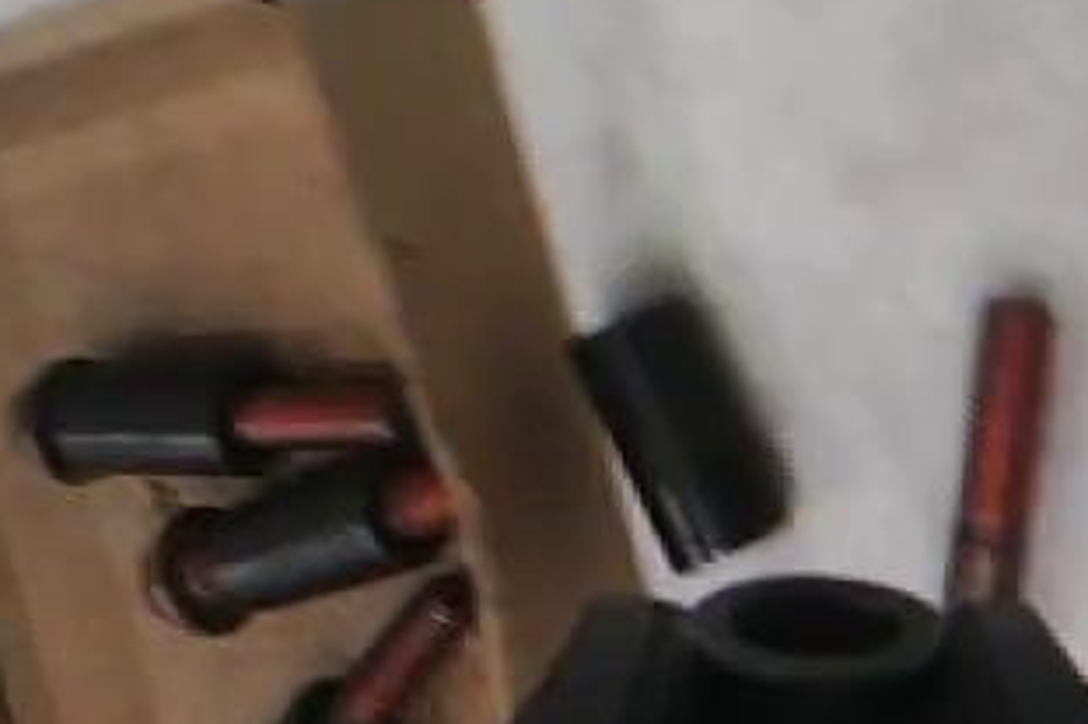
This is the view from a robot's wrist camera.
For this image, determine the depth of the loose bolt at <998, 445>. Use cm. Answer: 20.9 centimetres
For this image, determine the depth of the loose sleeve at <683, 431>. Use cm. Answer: 22.4 centimetres
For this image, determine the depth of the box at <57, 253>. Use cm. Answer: 29.0 centimetres
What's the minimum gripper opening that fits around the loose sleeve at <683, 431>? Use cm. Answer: 1.9 centimetres
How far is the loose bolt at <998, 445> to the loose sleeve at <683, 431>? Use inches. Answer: 1.6 inches
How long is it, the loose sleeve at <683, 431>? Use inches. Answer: 1.3 inches
